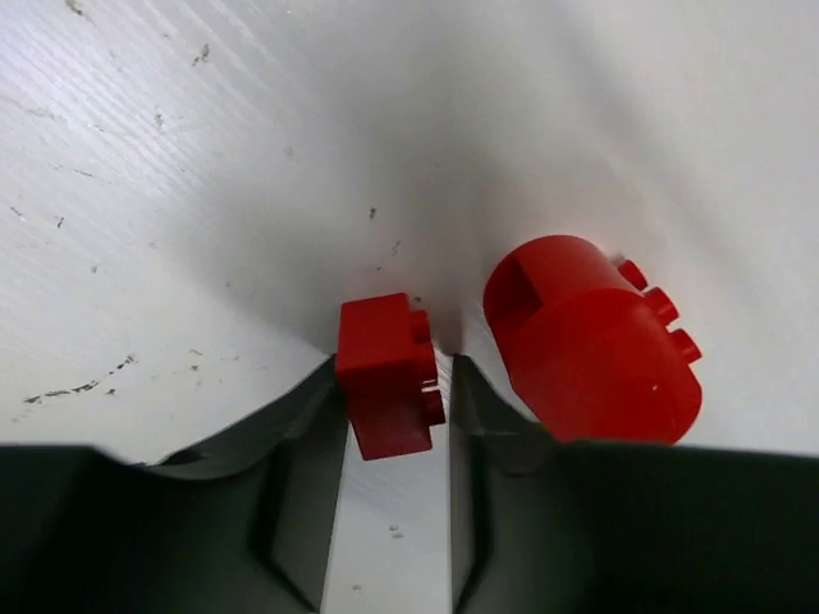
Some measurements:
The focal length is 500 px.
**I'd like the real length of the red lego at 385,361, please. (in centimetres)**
4.4 centimetres.

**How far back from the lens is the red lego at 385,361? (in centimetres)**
12.0 centimetres.

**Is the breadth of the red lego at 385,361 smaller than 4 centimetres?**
Yes.

